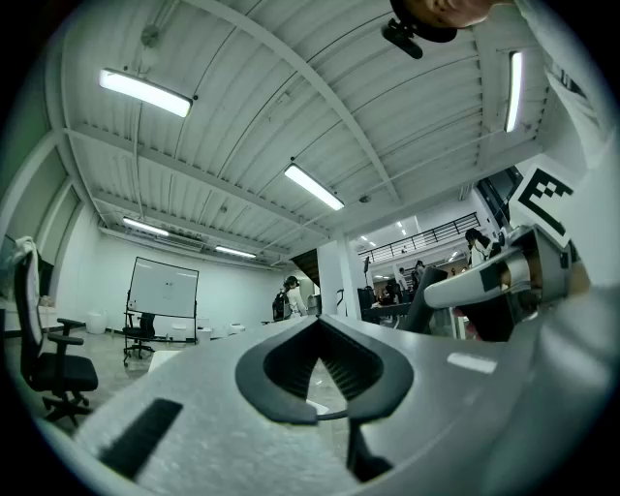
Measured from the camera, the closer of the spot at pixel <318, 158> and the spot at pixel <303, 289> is the spot at pixel <318, 158>.
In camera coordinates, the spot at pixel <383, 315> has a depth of 2.23 m.
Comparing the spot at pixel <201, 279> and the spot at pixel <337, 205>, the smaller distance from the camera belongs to the spot at pixel <337, 205>.
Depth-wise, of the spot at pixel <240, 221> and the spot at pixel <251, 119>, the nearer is the spot at pixel <251, 119>.
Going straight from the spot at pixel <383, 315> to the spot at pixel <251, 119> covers 3.38 m.
